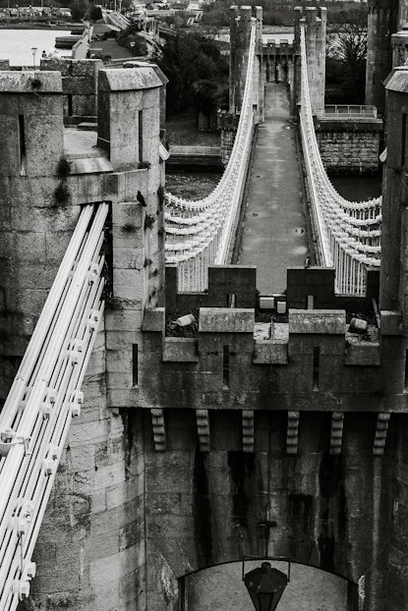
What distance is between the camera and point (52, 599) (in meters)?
11.1

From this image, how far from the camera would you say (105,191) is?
1019cm

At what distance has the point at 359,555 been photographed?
11.7 m

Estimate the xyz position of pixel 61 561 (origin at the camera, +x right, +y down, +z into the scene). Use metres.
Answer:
(-1.46, 2.63, 11.05)

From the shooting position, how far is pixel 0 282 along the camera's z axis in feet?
33.9

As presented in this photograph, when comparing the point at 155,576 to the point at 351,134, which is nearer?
the point at 155,576

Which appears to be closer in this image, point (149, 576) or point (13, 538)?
point (13, 538)

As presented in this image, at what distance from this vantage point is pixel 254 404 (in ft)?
35.7

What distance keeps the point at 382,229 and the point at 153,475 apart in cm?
371

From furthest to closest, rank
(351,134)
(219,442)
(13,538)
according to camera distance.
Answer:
(351,134) > (219,442) > (13,538)

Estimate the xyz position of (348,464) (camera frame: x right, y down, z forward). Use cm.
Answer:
(159, 172, 1136)

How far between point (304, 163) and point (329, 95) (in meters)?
36.7

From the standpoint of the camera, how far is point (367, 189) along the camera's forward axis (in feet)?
185

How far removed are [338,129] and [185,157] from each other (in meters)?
9.05

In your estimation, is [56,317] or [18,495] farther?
[56,317]

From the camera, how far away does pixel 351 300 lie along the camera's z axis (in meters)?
12.7

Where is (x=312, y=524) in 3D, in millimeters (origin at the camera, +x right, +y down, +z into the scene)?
(1212, 2418, 11648)

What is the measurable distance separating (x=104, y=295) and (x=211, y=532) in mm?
3099

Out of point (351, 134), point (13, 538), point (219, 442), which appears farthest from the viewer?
point (351, 134)

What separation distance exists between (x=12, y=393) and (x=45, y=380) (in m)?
0.40

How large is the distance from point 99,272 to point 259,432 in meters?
2.62

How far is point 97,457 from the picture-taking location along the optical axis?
36.0ft

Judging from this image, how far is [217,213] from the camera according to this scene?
24721mm
